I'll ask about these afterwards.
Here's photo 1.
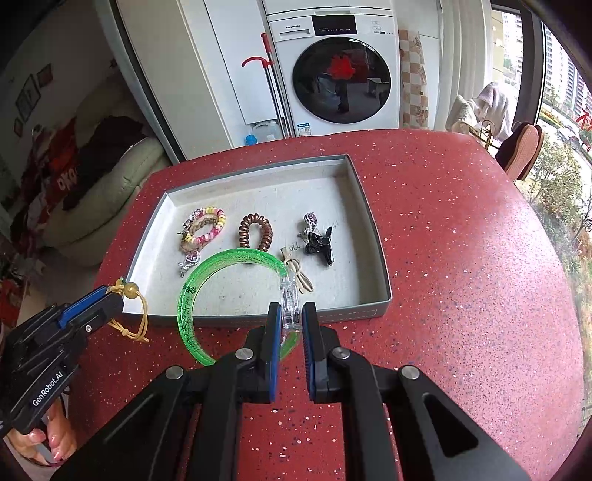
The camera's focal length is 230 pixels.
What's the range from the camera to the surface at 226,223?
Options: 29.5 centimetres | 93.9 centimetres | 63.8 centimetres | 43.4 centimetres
29.5 centimetres

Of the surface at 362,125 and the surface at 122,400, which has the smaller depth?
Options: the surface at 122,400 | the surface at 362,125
the surface at 122,400

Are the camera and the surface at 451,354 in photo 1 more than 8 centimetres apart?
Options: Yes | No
Yes

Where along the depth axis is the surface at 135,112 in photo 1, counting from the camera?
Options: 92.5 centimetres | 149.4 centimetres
92.5 centimetres

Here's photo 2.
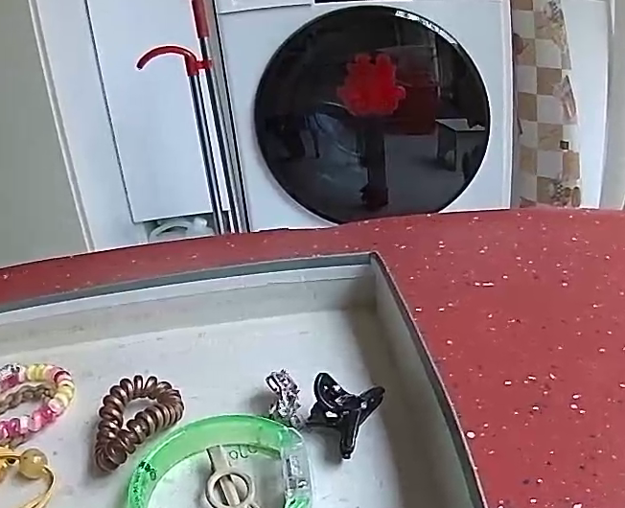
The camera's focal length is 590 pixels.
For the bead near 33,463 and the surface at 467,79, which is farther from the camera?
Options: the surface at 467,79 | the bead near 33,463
the surface at 467,79

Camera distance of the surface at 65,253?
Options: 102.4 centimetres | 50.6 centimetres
102.4 centimetres

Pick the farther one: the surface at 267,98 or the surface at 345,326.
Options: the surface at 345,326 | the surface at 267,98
the surface at 267,98

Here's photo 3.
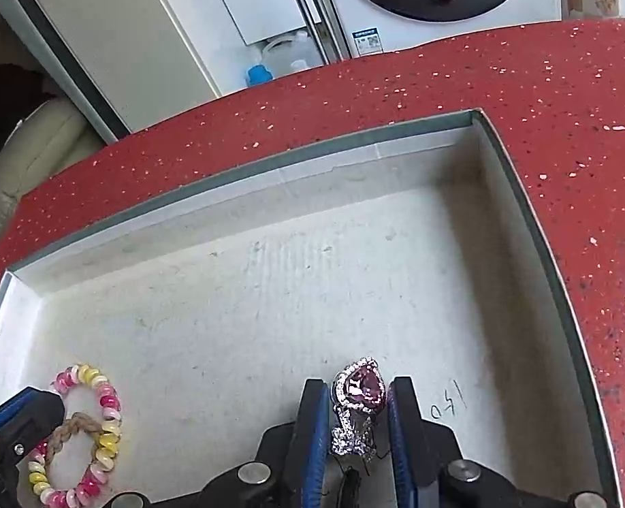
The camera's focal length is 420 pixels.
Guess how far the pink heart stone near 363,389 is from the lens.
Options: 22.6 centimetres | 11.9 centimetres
11.9 centimetres

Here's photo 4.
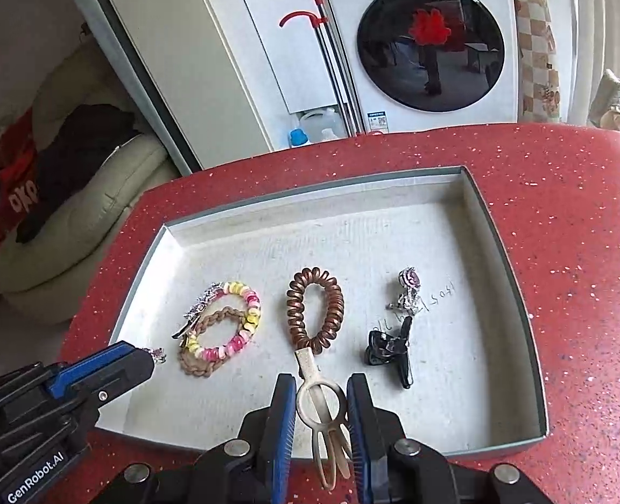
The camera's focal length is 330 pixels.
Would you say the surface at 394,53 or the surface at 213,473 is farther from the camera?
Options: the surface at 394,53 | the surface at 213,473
the surface at 394,53

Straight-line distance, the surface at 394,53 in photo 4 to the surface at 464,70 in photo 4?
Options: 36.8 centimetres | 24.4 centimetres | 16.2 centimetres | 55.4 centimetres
24.4 centimetres

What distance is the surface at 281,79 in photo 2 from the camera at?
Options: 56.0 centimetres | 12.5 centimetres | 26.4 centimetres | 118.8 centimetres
118.8 centimetres

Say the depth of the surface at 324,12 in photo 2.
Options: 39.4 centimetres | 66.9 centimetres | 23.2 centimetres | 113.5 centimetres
113.5 centimetres

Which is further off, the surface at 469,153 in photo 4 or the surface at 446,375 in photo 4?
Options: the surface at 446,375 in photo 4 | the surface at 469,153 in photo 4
the surface at 469,153 in photo 4

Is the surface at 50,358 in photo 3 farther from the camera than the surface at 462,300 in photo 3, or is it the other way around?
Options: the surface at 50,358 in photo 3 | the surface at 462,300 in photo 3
the surface at 50,358 in photo 3

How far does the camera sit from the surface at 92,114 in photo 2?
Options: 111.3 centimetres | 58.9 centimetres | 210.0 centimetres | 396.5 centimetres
111.3 centimetres

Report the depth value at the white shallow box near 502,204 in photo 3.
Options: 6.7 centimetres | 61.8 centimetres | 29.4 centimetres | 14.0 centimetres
14.0 centimetres

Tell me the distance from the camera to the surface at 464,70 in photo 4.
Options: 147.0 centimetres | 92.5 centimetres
92.5 centimetres

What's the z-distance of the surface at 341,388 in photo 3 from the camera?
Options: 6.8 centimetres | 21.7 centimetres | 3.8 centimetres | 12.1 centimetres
12.1 centimetres

